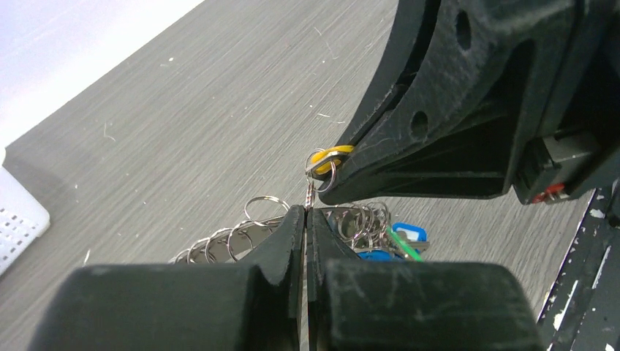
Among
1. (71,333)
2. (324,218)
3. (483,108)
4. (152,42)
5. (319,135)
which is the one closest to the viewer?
(71,333)

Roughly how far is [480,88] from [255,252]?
7.0 centimetres

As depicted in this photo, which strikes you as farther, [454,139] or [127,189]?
[127,189]

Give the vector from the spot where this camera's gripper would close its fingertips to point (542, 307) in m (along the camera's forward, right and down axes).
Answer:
(0.075, 0.169, 0.076)

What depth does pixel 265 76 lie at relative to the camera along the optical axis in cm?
45.4

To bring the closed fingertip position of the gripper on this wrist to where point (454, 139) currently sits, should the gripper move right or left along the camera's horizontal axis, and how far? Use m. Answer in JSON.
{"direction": "right", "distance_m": 0.053}

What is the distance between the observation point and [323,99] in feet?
1.310

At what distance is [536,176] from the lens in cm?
9.2

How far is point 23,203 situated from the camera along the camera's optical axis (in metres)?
0.345

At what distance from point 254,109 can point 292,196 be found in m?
0.152

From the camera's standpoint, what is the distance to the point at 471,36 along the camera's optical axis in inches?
2.46

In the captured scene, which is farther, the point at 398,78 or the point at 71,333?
the point at 398,78

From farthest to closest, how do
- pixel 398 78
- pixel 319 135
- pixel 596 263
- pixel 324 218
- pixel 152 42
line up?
pixel 152 42, pixel 319 135, pixel 596 263, pixel 324 218, pixel 398 78

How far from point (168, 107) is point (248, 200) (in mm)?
231

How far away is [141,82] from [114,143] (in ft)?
0.438

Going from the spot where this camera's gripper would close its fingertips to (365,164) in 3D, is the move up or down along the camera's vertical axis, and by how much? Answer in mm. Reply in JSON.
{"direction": "up", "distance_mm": 23}

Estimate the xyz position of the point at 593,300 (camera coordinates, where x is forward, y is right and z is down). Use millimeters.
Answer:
(220, 199, 86)

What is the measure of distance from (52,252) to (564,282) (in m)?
0.501

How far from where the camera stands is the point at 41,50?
51.3cm

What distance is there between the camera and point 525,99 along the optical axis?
6.9cm

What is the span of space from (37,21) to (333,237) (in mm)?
647

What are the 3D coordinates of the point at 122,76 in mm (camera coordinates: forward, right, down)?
(549, -328, -177)

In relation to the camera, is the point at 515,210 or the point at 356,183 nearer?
the point at 356,183

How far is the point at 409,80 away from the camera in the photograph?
0.322ft

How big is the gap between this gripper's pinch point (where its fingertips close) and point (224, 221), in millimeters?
201

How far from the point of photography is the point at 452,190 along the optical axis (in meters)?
0.132

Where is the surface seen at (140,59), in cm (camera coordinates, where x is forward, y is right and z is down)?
(56.8, -30.8, -21.4)
